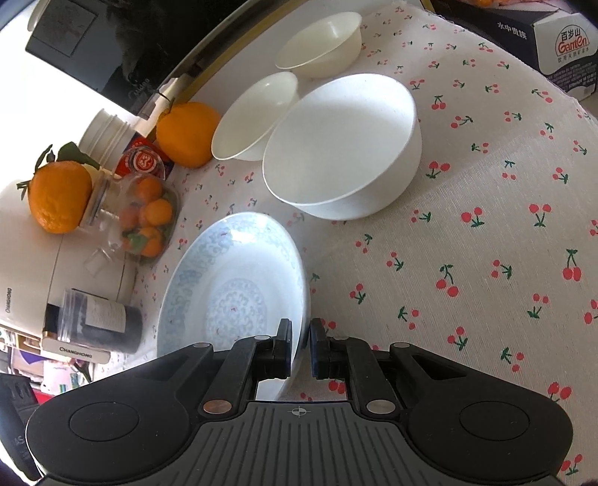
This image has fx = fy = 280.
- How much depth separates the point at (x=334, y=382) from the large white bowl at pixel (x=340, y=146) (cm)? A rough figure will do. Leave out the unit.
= 5
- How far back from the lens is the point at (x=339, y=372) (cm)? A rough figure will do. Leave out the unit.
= 9
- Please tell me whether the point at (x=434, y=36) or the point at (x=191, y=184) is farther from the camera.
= point at (x=191, y=184)
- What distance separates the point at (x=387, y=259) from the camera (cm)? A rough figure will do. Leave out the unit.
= 16
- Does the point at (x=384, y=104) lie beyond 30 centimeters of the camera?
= No
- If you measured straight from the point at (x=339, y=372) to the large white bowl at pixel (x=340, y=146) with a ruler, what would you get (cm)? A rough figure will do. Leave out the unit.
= 18
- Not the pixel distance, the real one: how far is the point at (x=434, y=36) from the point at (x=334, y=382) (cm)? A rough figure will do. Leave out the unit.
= 32
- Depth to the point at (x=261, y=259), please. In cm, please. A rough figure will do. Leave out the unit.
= 19
